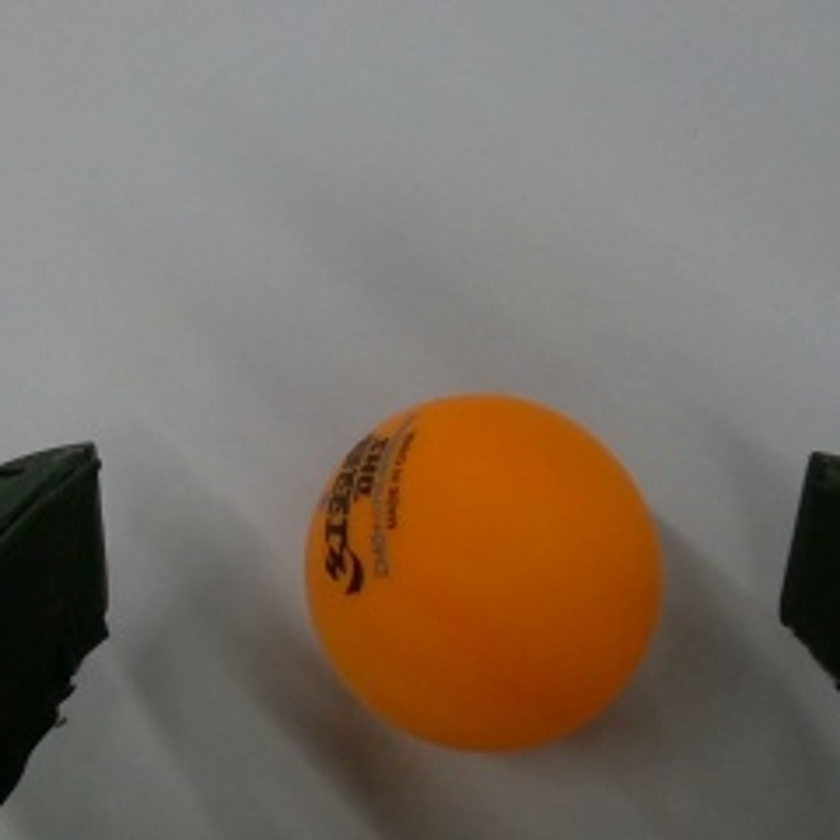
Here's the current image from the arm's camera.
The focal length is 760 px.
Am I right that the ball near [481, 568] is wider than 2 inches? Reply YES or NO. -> NO
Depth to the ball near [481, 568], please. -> ~73 millimetres
